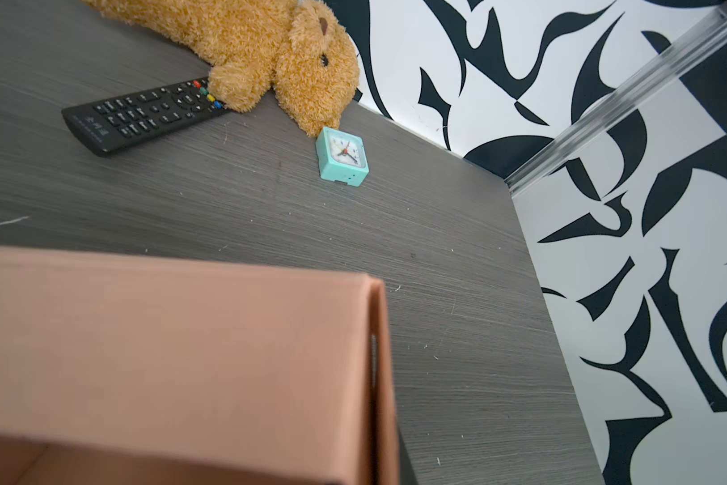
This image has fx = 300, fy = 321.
1. Which way, right or left, is the correct direction to pan the camera to centre the black remote control?
left
2. Would the horizontal pixel coordinate of the centre be smaller than that of the black remote control?
no
